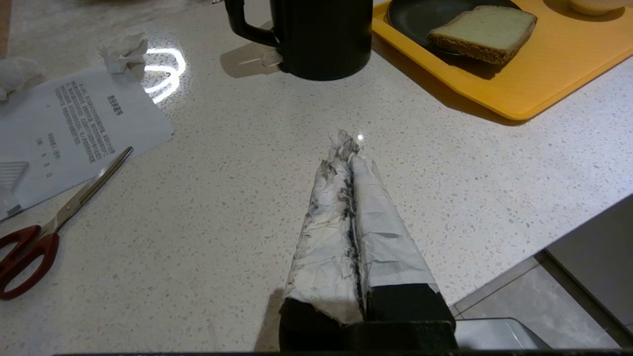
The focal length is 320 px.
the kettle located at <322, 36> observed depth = 40.3 centimetres
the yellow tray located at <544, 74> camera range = 43.3 centimetres
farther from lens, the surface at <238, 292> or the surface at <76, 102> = the surface at <76, 102>
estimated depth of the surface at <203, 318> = 27.4 centimetres
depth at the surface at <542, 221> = 30.4 centimetres
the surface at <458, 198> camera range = 32.6 centimetres
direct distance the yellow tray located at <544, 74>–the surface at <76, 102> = 65.9 centimetres
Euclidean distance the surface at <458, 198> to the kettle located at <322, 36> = 25.2 centimetres
